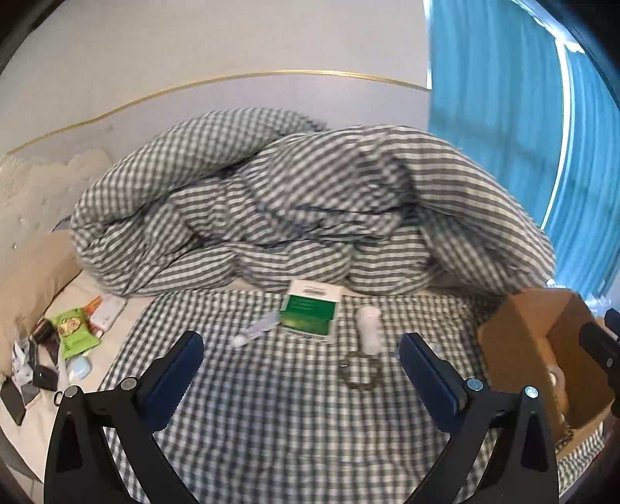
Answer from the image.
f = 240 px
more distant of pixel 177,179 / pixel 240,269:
Pixel 240,269
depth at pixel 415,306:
46 centimetres
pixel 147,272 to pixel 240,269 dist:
22 centimetres
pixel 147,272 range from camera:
47 centimetres
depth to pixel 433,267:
47 centimetres
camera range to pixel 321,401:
32 centimetres
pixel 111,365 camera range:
33 centimetres
